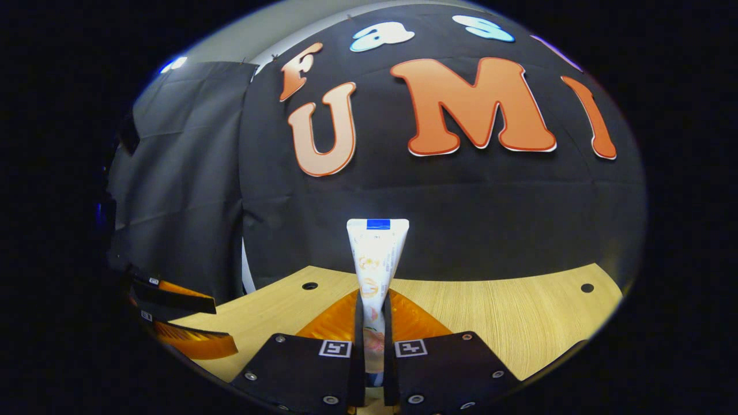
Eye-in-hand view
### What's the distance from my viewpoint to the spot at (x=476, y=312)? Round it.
That's 0.33 m.

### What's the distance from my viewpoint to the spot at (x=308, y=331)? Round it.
That's 0.08 m.

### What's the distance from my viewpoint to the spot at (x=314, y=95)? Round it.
That's 0.47 m.

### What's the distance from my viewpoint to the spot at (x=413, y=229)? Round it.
That's 0.52 m.

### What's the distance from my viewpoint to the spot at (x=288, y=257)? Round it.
That's 0.79 m.

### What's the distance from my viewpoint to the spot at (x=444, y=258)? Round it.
That's 0.50 m.

